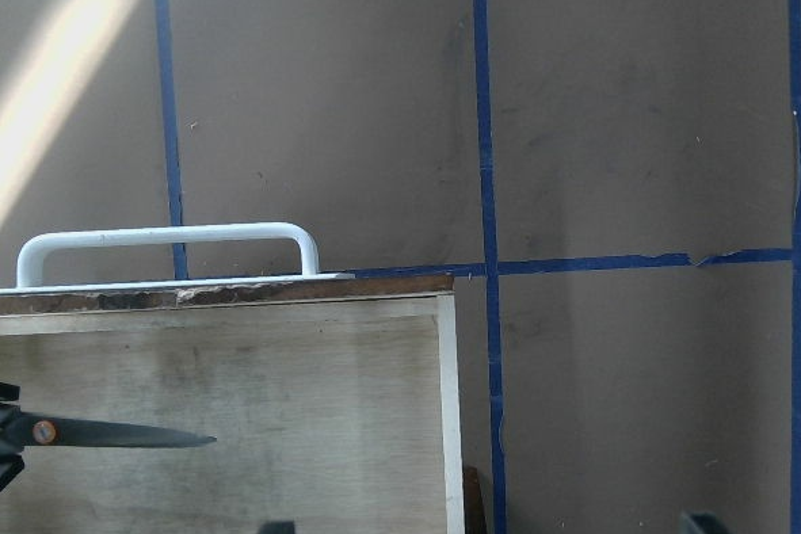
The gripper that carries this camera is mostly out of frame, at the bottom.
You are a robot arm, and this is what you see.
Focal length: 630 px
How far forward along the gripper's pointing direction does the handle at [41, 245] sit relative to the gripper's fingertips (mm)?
Estimated 191mm.
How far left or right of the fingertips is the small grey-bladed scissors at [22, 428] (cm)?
21.0cm left, more or less.
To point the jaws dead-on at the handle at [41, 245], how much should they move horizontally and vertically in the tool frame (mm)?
Shift 232mm left and 69mm up.
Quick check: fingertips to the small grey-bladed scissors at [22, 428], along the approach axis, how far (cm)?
13.4cm more.
